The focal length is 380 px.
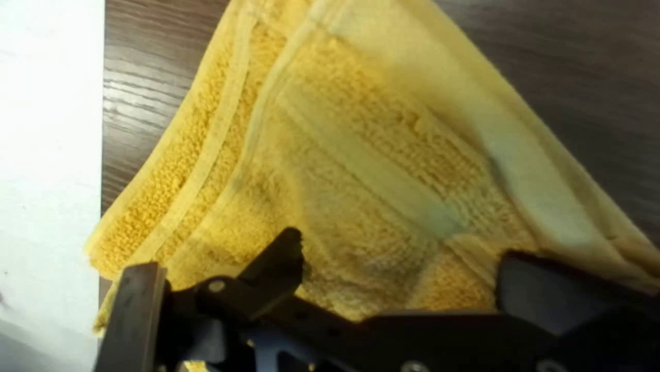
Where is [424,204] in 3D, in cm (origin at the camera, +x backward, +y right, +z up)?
(-13.4, 3.3, -0.6)

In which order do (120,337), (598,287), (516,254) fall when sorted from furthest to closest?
(516,254), (598,287), (120,337)

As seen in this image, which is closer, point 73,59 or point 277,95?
point 277,95

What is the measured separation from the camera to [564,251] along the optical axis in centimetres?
12.5

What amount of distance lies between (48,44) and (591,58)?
0.22m

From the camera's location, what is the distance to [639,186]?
0.402 ft

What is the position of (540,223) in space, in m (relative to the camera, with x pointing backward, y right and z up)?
(-0.125, 0.069, -0.012)

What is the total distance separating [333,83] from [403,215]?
0.05 m

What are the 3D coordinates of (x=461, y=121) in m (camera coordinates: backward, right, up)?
(-0.125, 0.043, 0.022)

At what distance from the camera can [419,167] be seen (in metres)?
0.13

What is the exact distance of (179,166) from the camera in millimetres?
157

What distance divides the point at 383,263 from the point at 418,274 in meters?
0.01

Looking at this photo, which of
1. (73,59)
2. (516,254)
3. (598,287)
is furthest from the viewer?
(73,59)

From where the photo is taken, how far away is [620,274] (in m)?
0.12

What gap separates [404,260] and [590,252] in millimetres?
60

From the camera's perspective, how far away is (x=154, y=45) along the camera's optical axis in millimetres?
161

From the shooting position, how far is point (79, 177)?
0.20 m

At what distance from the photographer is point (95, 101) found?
7.08 inches

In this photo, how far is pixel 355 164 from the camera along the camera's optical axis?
13.7 cm

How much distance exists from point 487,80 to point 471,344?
8.1 centimetres

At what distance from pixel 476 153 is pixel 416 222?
3.1cm

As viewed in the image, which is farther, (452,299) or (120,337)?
(452,299)

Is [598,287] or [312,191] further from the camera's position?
[312,191]
